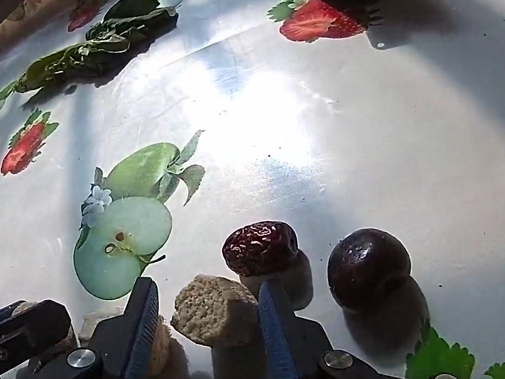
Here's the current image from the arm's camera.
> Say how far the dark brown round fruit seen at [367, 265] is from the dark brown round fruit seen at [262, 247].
1.5 in.
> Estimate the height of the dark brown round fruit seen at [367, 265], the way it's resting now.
0.9 in.
